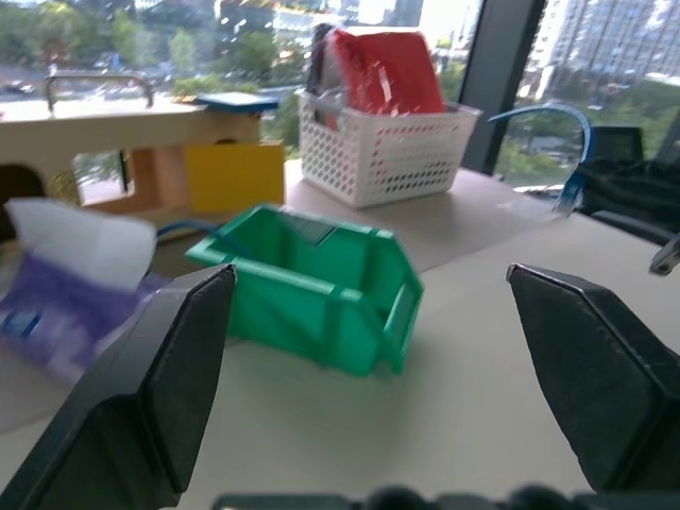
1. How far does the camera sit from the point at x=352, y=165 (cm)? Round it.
Around 59 cm
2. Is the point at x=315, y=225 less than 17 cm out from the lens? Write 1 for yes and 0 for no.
0
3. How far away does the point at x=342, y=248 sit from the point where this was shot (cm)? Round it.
Around 40 cm
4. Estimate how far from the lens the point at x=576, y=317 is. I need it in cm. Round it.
Around 8 cm
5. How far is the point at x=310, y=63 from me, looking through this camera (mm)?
Around 644 mm
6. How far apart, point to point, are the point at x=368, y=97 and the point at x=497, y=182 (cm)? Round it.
Around 31 cm
